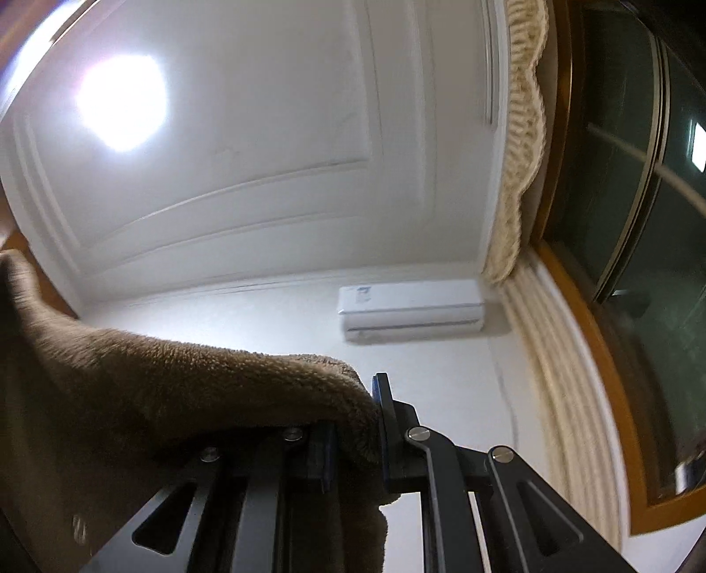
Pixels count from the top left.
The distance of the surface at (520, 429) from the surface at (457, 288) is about 88 centimetres.
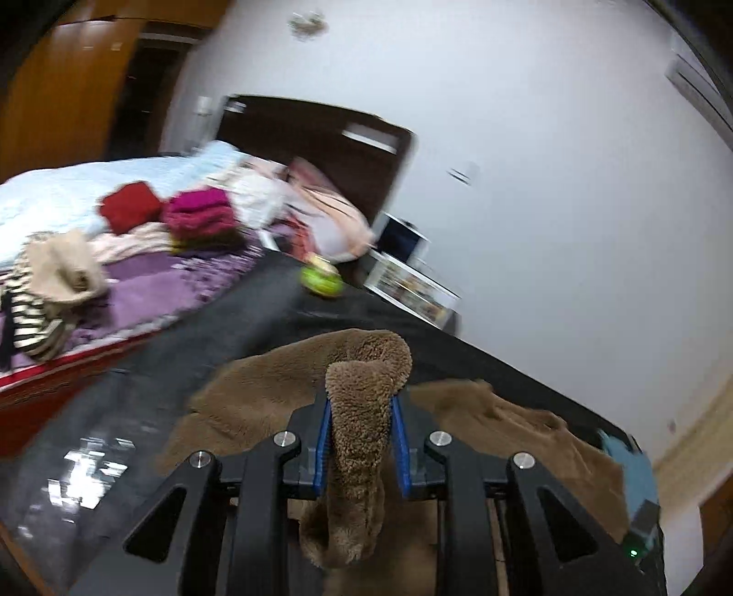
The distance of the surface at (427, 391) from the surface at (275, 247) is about 87 centimetres.
